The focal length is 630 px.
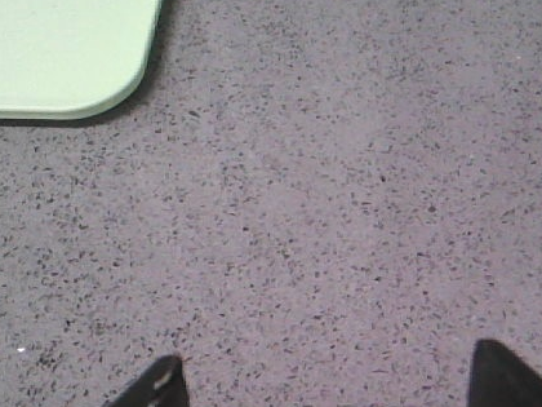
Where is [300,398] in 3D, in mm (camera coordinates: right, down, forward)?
(11, 71, 231)

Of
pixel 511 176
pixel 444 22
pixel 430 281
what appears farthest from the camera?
pixel 444 22

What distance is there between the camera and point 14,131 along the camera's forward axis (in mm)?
316

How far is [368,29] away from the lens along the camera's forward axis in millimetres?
345

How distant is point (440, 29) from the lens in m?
0.341

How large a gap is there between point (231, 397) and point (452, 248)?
0.109 metres

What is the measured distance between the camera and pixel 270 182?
28.9cm

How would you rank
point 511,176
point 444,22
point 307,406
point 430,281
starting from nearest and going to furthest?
point 307,406, point 430,281, point 511,176, point 444,22

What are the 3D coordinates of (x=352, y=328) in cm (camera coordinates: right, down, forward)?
(3.2, 4.9, 24.5)

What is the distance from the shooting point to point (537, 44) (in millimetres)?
330

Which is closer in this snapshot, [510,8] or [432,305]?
[432,305]

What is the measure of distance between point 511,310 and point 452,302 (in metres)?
0.023

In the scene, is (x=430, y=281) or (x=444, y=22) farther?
(x=444, y=22)

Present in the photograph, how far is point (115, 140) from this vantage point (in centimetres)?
30.9

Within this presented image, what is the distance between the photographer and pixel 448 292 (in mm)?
251

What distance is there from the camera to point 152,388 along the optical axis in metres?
0.099

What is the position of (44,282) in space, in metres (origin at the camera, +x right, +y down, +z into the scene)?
(-0.092, 0.032, 0.267)

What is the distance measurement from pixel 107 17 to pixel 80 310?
0.173 m

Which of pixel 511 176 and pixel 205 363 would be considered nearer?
pixel 205 363

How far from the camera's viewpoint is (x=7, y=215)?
288 millimetres

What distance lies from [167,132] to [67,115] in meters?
0.046

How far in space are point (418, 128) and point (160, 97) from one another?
128mm

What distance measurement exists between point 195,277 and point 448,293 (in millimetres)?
103
